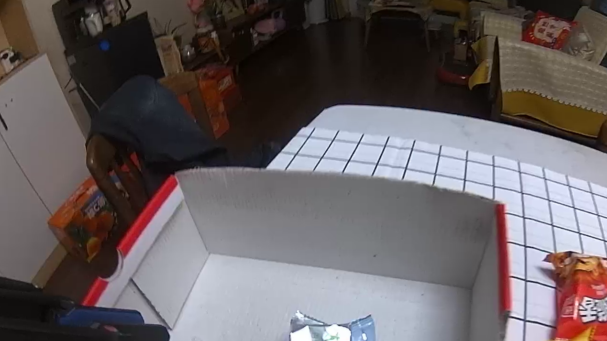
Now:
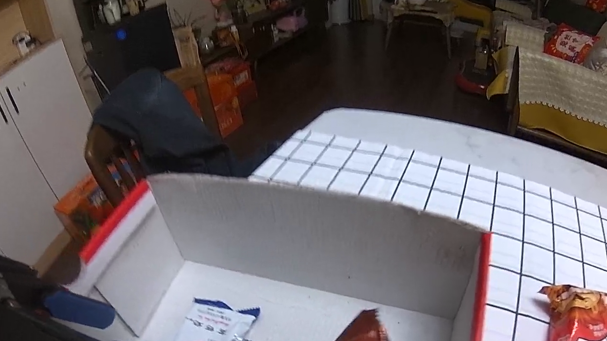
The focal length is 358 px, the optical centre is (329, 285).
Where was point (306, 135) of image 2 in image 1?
[311, 131]
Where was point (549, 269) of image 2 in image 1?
[550, 241]
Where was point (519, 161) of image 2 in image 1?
[512, 145]
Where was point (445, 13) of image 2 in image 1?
[422, 7]
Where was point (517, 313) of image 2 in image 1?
[526, 280]
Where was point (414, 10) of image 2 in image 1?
[391, 5]
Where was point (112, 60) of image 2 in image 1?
[97, 71]
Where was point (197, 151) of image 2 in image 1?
[196, 154]
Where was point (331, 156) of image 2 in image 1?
[337, 150]
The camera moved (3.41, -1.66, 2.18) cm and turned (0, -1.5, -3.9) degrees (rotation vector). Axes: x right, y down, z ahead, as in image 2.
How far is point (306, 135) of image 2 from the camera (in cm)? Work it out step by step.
In image 1: (311, 131)
Lens distortion: too large to triangulate
Depth by eye ≈ 49.3 cm
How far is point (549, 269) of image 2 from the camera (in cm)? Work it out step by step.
In image 1: (550, 241)
Lens distortion: too large to triangulate
Depth by eye ≈ 32.0 cm
